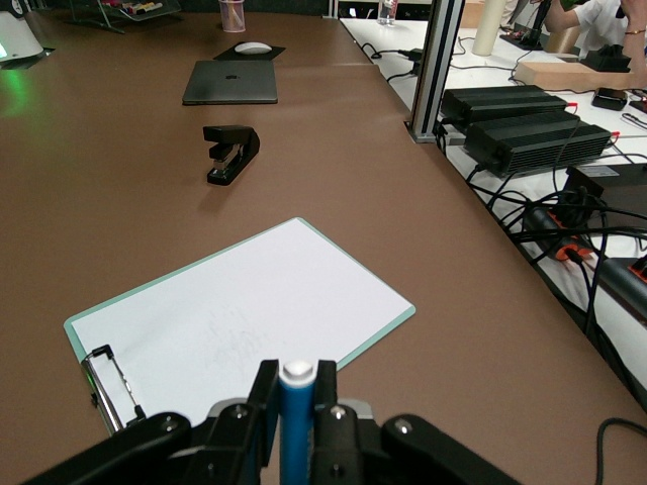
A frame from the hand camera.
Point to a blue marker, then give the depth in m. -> column 296, row 429, 0.15 metres
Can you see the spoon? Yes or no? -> No
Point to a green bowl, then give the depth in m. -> I can't spot any green bowl.
